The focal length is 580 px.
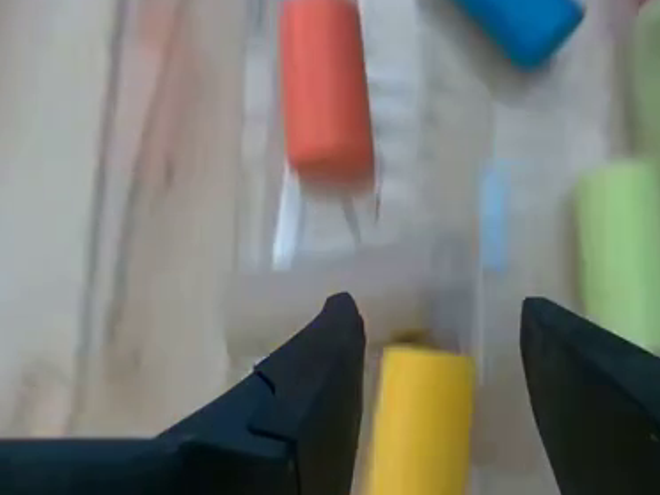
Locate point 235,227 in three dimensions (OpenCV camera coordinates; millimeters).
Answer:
(-33, -7, 210)

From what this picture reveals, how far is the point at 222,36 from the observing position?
225mm

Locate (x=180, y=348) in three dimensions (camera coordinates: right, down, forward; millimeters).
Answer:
(-50, 34, 203)

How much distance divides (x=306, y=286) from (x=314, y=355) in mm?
123

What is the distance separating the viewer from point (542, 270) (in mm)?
199

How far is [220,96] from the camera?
22.0 cm

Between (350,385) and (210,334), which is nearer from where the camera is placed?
(350,385)

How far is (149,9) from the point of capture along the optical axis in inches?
9.05

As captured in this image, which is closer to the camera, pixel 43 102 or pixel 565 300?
pixel 565 300

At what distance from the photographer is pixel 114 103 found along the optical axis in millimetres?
223

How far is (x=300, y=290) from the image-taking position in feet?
0.67

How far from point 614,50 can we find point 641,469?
0.20 m

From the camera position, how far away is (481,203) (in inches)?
8.09

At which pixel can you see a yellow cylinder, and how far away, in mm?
[416, 433], 172 mm

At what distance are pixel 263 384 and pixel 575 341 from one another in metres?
0.04

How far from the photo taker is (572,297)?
0.20 meters

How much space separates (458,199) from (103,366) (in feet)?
0.45

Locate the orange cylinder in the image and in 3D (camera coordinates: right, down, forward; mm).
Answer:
[325,84], at (-1, -53, 187)
